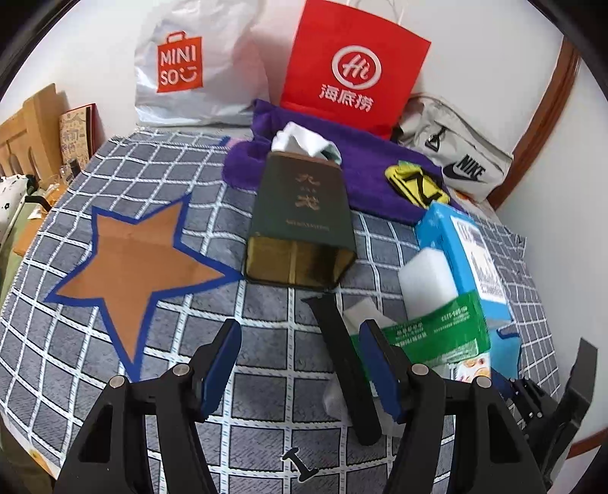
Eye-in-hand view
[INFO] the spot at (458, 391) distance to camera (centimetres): 6
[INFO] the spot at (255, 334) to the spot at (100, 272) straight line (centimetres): 16
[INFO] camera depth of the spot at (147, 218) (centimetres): 20
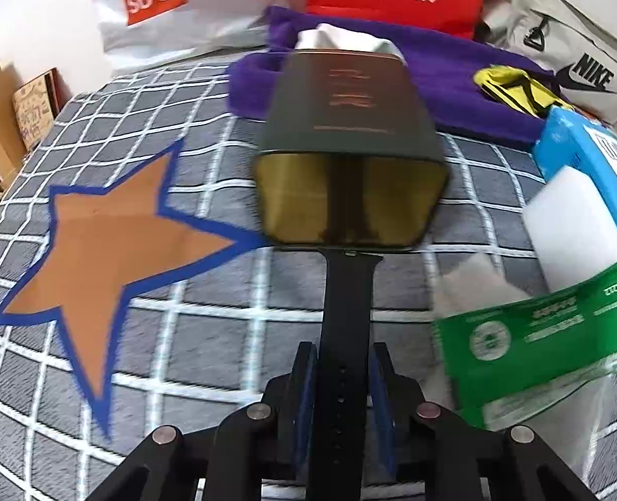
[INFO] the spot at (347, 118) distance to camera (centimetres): 12
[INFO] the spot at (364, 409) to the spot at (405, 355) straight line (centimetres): 3
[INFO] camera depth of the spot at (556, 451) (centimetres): 9
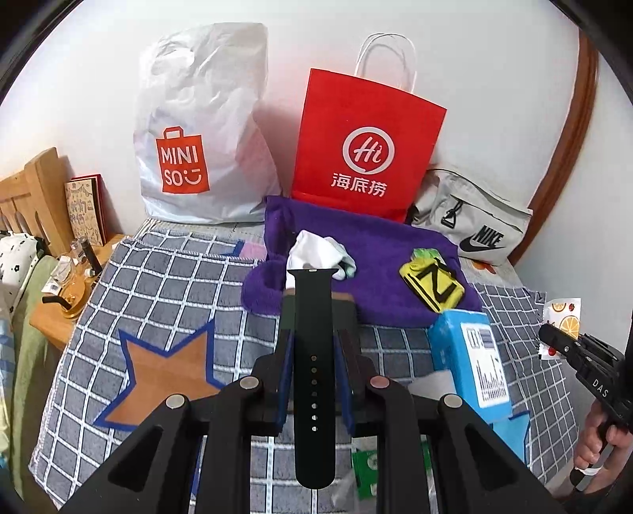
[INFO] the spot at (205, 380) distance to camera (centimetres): 22
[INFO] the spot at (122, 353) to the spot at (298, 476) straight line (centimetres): 25
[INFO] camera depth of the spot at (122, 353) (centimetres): 21
